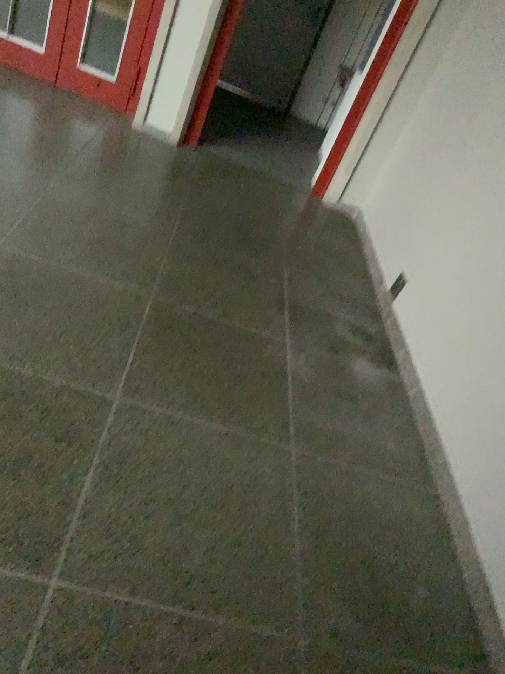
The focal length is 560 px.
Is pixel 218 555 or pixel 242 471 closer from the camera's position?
pixel 218 555

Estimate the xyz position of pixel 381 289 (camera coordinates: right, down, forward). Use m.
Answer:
(0.80, -0.25, 3.42)

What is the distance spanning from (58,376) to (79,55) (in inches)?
122

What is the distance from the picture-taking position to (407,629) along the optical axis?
1.64 meters

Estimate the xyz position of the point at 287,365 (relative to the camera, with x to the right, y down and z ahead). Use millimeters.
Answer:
(154, 159, 2457)

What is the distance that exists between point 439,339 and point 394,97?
214 cm

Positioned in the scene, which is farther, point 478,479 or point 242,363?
point 242,363

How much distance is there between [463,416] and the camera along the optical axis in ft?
7.37

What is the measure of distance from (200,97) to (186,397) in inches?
109

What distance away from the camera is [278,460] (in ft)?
6.55

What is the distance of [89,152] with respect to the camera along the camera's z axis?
3459 millimetres

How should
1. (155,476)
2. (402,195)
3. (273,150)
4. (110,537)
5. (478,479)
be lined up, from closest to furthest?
(110,537) → (155,476) → (478,479) → (402,195) → (273,150)

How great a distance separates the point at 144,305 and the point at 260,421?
74 centimetres

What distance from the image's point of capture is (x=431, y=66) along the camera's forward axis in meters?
3.77

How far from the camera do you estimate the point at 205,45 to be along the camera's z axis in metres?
3.81

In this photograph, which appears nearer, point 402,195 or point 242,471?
point 242,471

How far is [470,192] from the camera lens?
2783 millimetres

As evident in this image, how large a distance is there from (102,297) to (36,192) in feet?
2.89

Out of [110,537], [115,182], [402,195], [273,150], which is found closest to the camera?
[110,537]

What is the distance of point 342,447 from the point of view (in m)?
2.18

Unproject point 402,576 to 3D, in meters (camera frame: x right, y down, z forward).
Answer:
(0.48, 0.79, 1.79)

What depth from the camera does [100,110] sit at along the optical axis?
407cm

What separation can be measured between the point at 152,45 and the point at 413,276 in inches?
98.2
